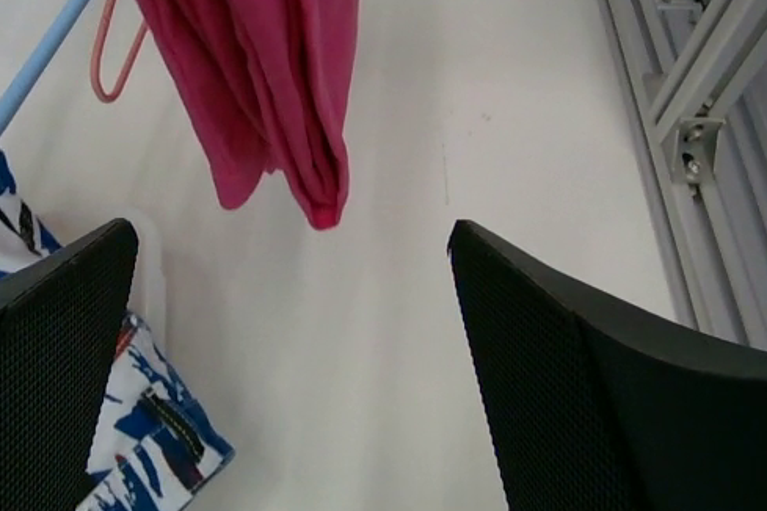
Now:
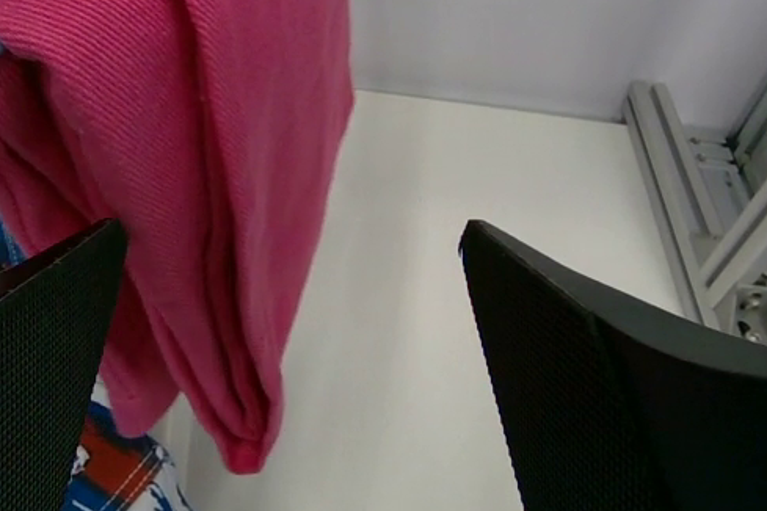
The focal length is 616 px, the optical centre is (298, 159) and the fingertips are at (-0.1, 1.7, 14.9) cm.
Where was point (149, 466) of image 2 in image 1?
[126, 331]
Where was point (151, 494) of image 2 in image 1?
[128, 354]
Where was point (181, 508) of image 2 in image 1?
[157, 363]
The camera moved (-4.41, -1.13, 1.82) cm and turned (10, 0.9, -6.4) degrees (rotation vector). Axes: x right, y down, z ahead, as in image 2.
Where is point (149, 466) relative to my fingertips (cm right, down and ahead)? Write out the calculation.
Same point in image 1: (126, 331)
Lens distortion: small
Corrected for the turn = (126, 331) rotated by (-10, -0.9, 6.4) degrees = (78, 432)
Parallax in x = 78 - 149 = -71 px
Pixels from centre = 78 - 298 = -220 px
Depth = (focal length * move right - pixels from centre * move ahead) / parallax = (616 * (-4.41) - (-220) * 1.82) / (-71) = (-2716.56 - (-400.4)) / (-71) = -2316.16 / (-71) = 32.6 cm
Right of the camera ≈ -8.0 cm
Down from the camera ≈ 16.4 cm
Offset = (right, down, depth) - fingertips = (-8.0, 16.4, 32.6) - (-0.1, 1.7, 14.9) = (-7.9, 14.7, 17.7) cm
Between the fingers? no
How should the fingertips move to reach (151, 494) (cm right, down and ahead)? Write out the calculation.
Same point in image 1: (128, 354)
Lens distortion: small
Corrected for the turn = (128, 354) rotated by (-10, -0.9, 6.4) degrees = (76, 459)
Parallax in x = 76 - 151 = -75 px
Pixels from centre = 76 - 298 = -222 px
Depth = (focal length * move right - pixels from centre * move ahead) / parallax = (616 * (-4.41) - (-222) * 1.82) / (-75) = (-2716.56 - (-404.04)) / (-75) = -2312.52 / (-75) = 30.8 cm
Right of the camera ≈ -7.5 cm
Down from the camera ≈ 16.9 cm
Offset = (right, down, depth) - fingertips = (-7.5, 16.9, 30.8) - (-0.1, 1.7, 14.9) = (-7.4, 15.2, 15.9) cm
Between the fingers? no
